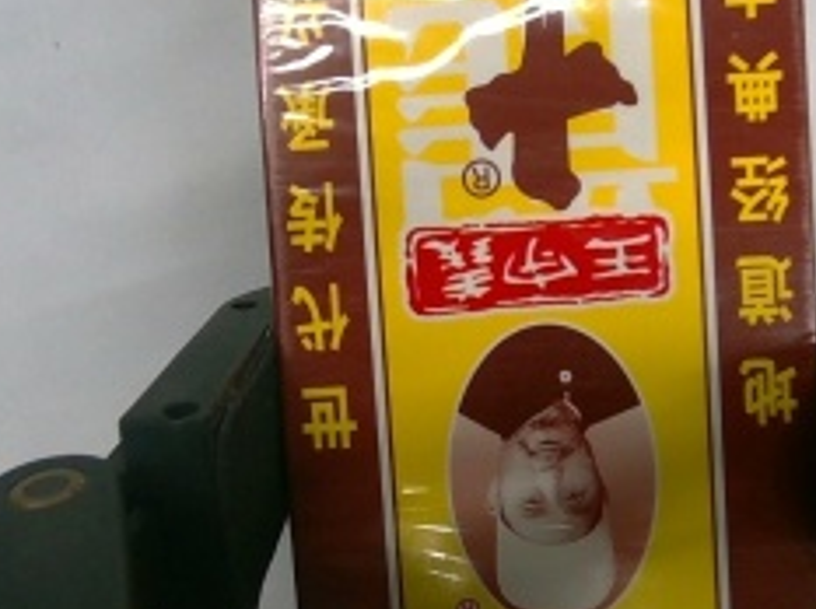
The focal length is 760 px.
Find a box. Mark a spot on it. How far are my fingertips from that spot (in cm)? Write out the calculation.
Where the fingertips would meet: pixel (527, 344), depth ≈ 11.4 cm
Box: pixel (537, 75), depth ≈ 7.4 cm
Forward = object depth − fingertip depth = 7.4 − 11.4 = -4.0 cm
Right of the fingertips ≈ -0.2 cm
Down from the fingertips ≈ -2.9 cm
Total distance = √(forward² + right² + down²) = √((-4.0)² + (-0.2)² + (-2.9)²) = 4.9 cm
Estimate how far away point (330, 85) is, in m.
0.07
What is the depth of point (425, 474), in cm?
7.8
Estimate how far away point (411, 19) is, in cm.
7.4
